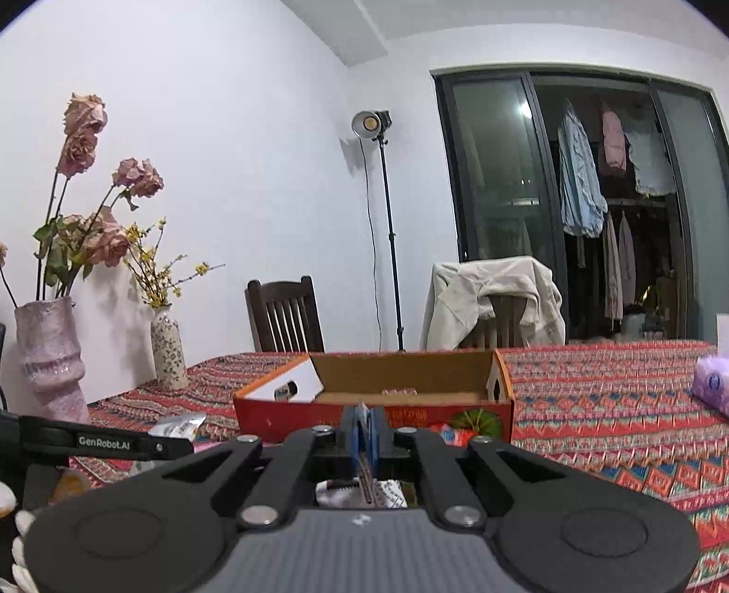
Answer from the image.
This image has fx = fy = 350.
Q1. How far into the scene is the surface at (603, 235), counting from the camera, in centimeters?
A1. 257.6 centimeters.

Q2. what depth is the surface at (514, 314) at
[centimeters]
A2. 125.2 centimeters.

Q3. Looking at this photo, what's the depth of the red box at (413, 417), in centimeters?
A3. 32.6 centimeters.

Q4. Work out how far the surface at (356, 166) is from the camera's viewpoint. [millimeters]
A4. 2065 millimeters.

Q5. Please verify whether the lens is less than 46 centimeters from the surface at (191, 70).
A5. No.

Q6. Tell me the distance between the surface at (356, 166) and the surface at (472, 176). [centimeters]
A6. 74.0 centimeters.

